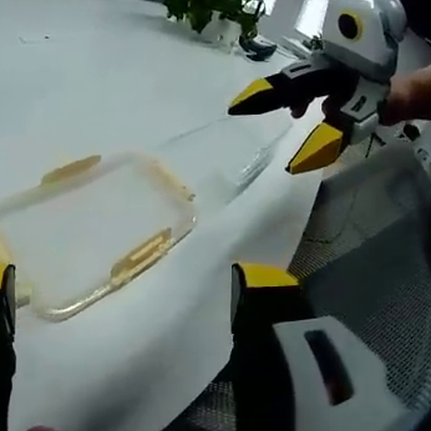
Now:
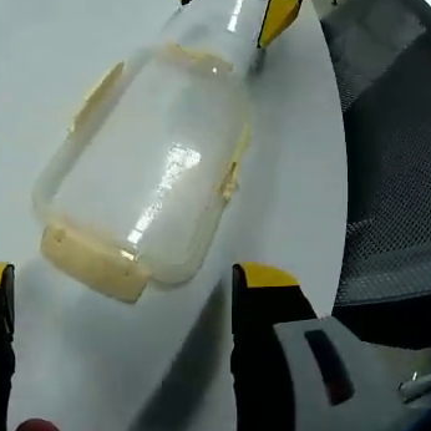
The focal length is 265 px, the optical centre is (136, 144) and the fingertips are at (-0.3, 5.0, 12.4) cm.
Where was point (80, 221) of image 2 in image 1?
[7, 239]
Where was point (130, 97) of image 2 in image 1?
[96, 185]
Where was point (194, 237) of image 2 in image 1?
[76, 297]
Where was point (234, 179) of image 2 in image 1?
[131, 274]
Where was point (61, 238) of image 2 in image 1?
out of view
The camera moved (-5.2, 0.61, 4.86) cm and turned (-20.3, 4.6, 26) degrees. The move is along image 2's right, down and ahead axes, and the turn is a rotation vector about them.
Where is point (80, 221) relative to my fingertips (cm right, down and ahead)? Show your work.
Same point in image 1: (7, 239)
Lens distortion: too large to triangulate
Estimated depth ≈ 14.7 cm
Right of the camera ≈ -3.3 cm
Down from the camera ≈ 4.5 cm
Offset = (right, down, depth) - fingertips = (-3.3, 4.5, 14.7) - (-0.3, 5.0, 12.4) = (-3.0, -0.5, 2.3) cm
Between the fingers? no
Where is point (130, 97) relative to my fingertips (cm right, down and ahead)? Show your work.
Same point in image 1: (96, 185)
Lens distortion: small
Without the rotation = (96, 185) rotated by (20.3, -4.6, -26) degrees = (76, 112)
Parallax in x = 76 - 130 = -54 px
Pixels from centre = 76 - 136 = -60 px
Depth = (focal length × move right - pixels from centre × move ahead) / parallax = (265 × (-5.2) - (-60) × 4.86) / (-54) = (-1378 - (-291.6)) / (-54) = -1086.4 / (-54) = 20.1 cm
Right of the camera = (x - centre x) × depth / focal length = (130 - 136) × 20.1 / 265 = -0.5 cm
Down from the camera = (y - centre y) × depth / focal length = (97 - 144) × 20.1 / 265 = -3.6 cm
Offset = (right, down, depth) - fingertips = (-0.5, -3.6, 20.1) - (-0.3, 5.0, 12.4) = (-0.2, -8.6, 7.7) cm
Between the fingers? no
